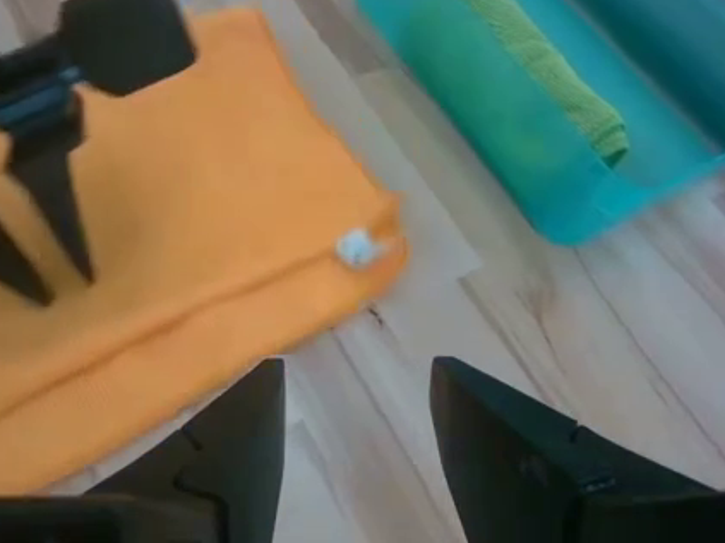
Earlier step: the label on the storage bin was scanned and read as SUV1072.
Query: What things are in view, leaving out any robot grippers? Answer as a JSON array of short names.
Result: ["folded orange cloth", "teal bin", "rolled green cloth", "small white tag"]
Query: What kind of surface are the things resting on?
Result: A light wood-look surface
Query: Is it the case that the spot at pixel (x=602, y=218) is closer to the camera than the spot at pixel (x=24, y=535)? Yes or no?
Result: no
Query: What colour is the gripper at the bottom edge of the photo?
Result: Black
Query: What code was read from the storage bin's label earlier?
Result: The code read from the bin's label was SUV1072.
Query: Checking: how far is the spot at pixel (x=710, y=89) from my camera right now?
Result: 40.9 cm
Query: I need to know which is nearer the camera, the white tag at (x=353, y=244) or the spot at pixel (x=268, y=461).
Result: the spot at pixel (x=268, y=461)
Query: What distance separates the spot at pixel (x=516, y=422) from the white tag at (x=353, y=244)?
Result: 22.0 cm
